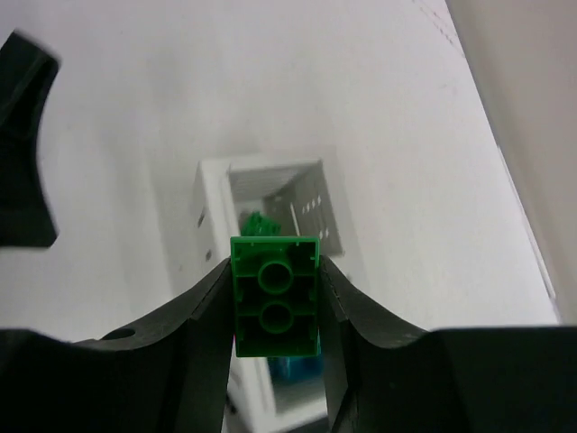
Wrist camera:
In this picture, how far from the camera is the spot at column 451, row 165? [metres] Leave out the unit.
0.495

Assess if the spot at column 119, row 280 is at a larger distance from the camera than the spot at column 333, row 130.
no

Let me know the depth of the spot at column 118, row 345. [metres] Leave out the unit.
0.062

